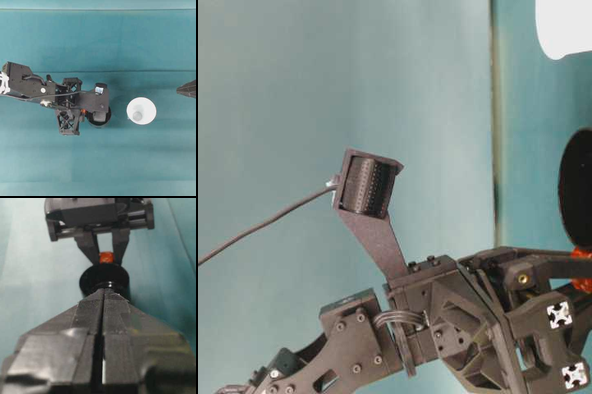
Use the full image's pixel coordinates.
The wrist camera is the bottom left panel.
- please estimate depth for the handle at [106, 257]
- ~425 mm
- I need the width of the handle at [106, 257].
- ~22 mm
